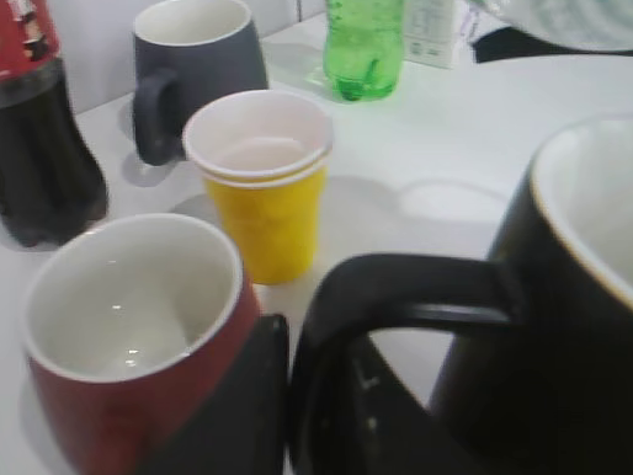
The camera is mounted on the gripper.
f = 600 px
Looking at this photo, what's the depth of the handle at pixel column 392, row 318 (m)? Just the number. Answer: 0.089
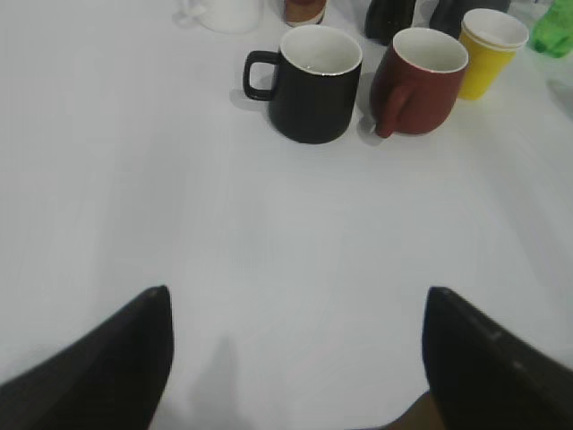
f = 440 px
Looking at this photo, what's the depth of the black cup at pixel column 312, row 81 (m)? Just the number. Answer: 0.395
